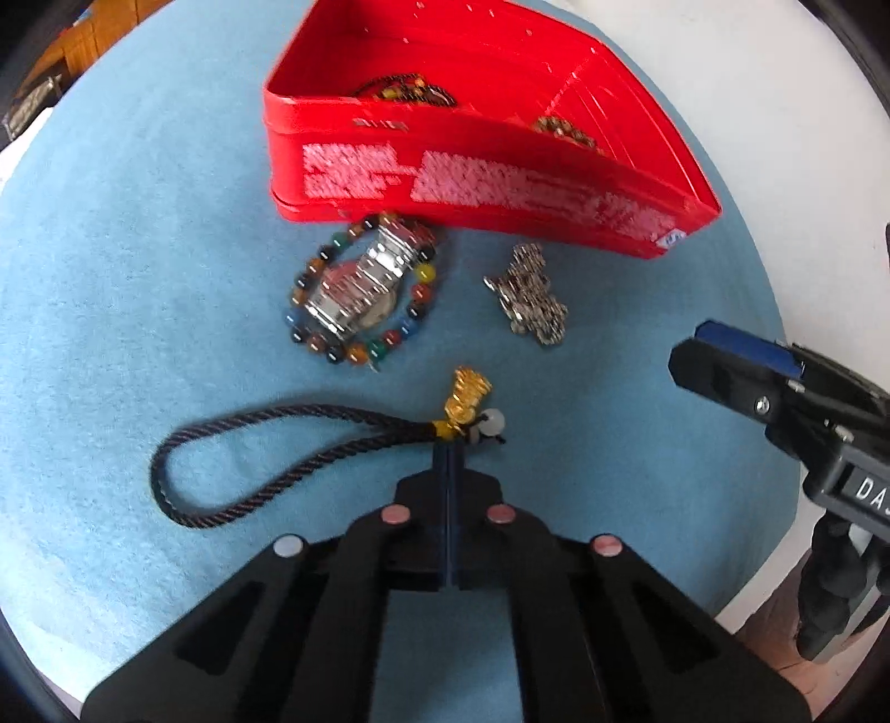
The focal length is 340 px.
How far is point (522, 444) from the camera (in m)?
0.14
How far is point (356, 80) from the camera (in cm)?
16.5
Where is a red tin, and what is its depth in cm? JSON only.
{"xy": [479, 178], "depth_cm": 13.0}
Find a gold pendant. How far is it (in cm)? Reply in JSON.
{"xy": [469, 392], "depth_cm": 13.3}
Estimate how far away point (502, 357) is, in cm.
14.8
